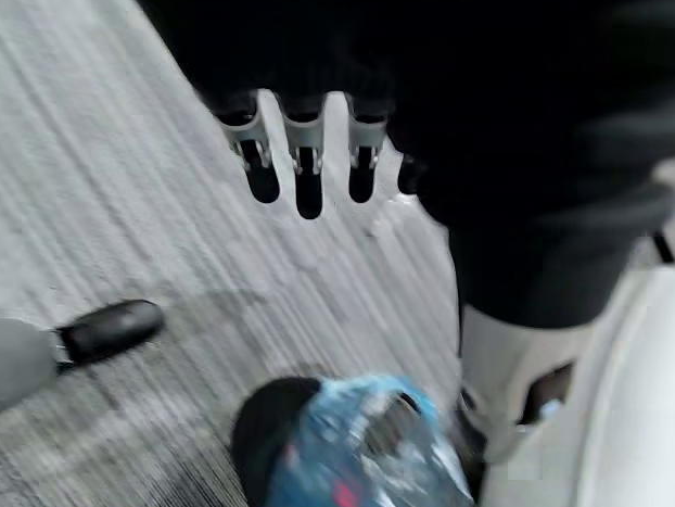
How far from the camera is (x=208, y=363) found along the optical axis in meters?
0.52

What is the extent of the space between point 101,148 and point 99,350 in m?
0.30

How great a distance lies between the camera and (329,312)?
63.1cm

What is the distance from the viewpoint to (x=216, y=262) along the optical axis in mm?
555

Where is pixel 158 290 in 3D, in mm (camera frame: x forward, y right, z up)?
(508, -273, -57)

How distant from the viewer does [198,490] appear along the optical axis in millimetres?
473

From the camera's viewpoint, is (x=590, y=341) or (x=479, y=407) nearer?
(x=479, y=407)

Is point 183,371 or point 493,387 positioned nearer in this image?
point 493,387

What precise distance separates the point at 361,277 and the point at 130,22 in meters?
0.60

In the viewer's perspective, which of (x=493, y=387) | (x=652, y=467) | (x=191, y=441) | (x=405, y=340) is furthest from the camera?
(x=405, y=340)

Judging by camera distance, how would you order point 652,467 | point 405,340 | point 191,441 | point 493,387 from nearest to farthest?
point 493,387
point 652,467
point 191,441
point 405,340

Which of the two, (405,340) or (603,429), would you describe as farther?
(405,340)

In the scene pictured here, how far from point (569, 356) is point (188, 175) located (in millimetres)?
598

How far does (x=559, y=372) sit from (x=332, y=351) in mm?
575

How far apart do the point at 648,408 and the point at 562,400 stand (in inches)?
20.71

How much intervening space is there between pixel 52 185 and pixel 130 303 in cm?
19.8

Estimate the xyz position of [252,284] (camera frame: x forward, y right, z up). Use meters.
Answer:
(0.575, -0.148, -0.055)

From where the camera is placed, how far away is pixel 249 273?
578 millimetres

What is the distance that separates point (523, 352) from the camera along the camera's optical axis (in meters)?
0.06

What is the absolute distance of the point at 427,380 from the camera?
70.2 centimetres

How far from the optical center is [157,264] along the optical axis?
0.52 metres

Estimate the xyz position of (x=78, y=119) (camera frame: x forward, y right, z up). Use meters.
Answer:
(0.502, -0.384, 0.198)

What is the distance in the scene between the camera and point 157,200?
0.53 m
